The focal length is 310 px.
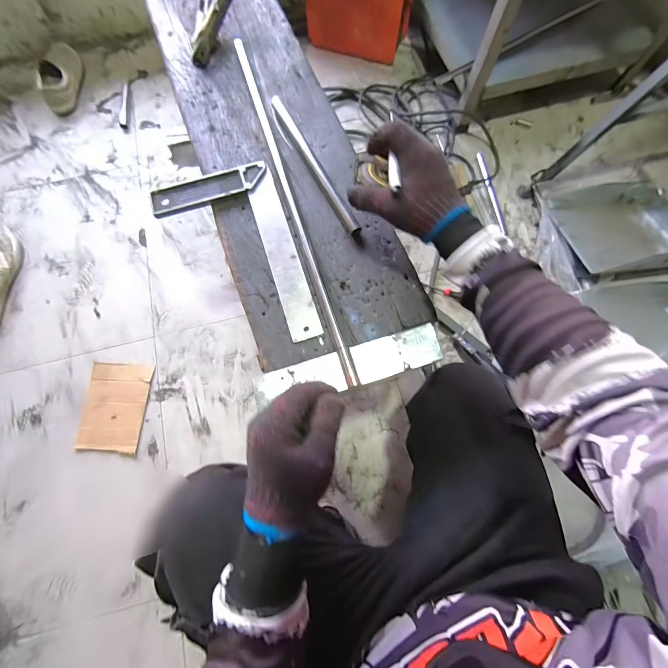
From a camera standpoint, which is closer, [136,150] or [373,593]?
[373,593]

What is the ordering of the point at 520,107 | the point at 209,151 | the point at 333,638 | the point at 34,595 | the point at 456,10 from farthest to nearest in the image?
the point at 520,107, the point at 456,10, the point at 34,595, the point at 209,151, the point at 333,638

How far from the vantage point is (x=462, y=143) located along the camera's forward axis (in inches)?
39.75

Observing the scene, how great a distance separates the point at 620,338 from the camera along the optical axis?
0.905 feet

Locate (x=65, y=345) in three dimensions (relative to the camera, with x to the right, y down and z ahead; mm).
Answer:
(-708, 30, 823)

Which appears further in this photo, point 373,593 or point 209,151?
point 209,151

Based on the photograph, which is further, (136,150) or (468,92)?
(136,150)

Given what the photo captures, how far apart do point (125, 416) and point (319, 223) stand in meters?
0.688

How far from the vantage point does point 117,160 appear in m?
0.991

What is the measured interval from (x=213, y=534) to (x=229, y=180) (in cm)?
47.5

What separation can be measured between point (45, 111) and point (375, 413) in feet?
4.694

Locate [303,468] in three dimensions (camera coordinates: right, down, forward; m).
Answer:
(-0.026, 0.115, 0.266)

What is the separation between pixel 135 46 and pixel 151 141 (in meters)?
0.462

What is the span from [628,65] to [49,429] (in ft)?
6.694

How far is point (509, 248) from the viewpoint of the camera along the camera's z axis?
333 millimetres

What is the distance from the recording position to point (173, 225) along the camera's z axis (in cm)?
93.3

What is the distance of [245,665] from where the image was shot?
0.816 ft

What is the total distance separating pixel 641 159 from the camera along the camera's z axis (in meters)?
0.993

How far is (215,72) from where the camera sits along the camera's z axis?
56.7cm

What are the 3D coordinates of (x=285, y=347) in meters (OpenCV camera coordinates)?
(-0.066, 0.019, 0.424)

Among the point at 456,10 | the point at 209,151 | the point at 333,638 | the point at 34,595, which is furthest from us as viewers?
the point at 456,10

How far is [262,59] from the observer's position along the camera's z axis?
0.574 meters

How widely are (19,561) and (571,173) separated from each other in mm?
1807
